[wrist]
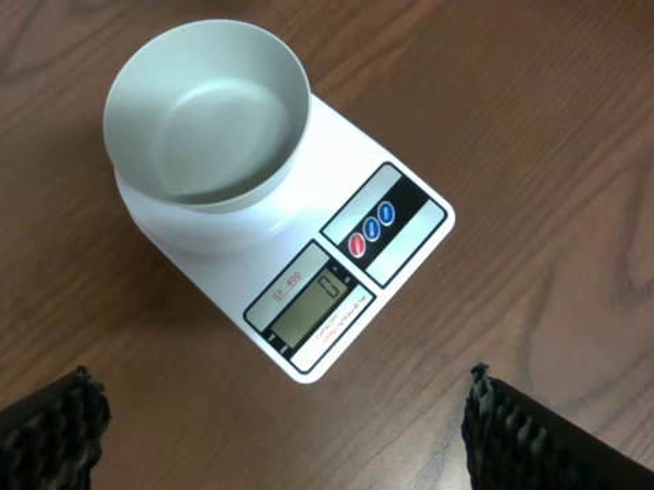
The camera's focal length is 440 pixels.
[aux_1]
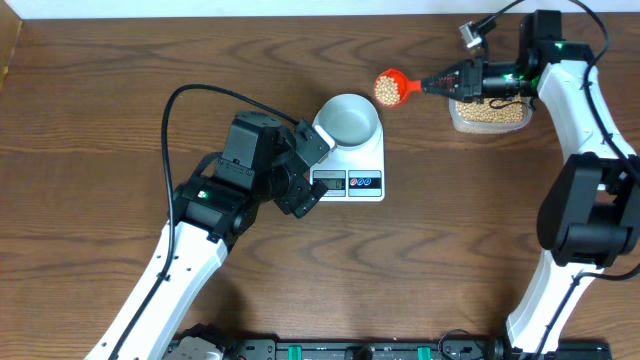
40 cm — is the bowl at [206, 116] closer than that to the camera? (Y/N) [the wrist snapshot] Y
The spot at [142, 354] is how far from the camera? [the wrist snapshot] approx. 29.0 cm
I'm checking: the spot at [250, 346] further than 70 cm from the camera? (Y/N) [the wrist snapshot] N
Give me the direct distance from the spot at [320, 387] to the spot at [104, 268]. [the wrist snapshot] approx. 17.4 cm
